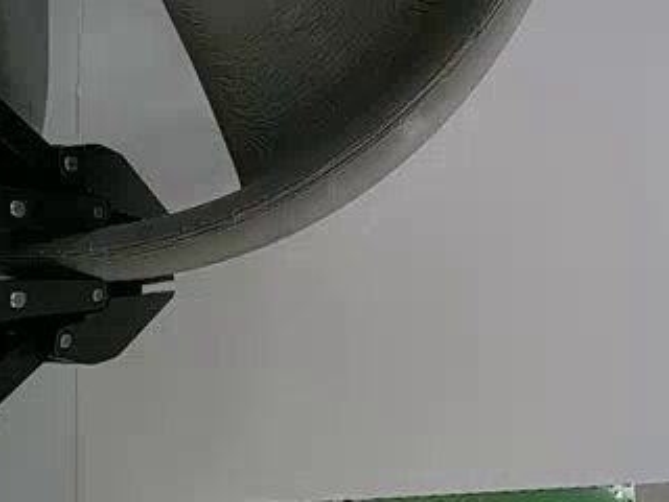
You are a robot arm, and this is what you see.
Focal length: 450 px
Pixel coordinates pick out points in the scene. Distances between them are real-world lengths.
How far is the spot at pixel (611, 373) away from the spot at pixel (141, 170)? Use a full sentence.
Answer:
The spot at pixel (141, 170) lies at a distance from the spot at pixel (611, 373) of about 15.9 inches.
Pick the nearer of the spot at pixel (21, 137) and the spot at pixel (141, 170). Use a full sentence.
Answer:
Between the spot at pixel (21, 137) and the spot at pixel (141, 170), the one closer to the camera is the spot at pixel (21, 137).
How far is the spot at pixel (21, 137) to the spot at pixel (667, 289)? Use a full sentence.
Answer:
From the spot at pixel (21, 137) to the spot at pixel (667, 289) it is 16.7 inches.
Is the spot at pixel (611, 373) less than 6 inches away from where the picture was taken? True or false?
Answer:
False
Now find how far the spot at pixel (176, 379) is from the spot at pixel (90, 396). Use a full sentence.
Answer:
The direct distance between the spot at pixel (90, 396) and the spot at pixel (176, 379) works out to 2.6 inches.
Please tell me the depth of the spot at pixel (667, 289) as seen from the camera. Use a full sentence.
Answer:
The depth of the spot at pixel (667, 289) is 13.8 inches.
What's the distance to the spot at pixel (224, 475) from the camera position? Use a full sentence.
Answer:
The spot at pixel (224, 475) sits 13.5 inches from the camera.
